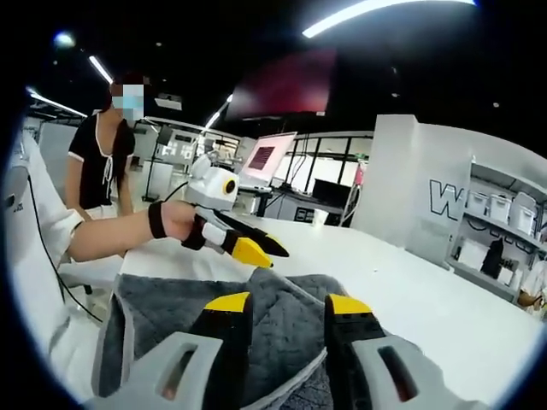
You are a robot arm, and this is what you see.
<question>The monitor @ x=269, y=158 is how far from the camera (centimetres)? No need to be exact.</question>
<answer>Close to 72 cm.</answer>
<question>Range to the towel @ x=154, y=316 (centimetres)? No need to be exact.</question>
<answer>The towel @ x=154, y=316 sits about 13 cm away.</answer>
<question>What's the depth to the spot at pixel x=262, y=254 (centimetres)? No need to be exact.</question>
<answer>Roughly 20 cm.</answer>
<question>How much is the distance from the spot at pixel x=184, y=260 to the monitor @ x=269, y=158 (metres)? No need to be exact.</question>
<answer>approx 0.56 m</answer>
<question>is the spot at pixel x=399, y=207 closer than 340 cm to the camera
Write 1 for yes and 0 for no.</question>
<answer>1</answer>
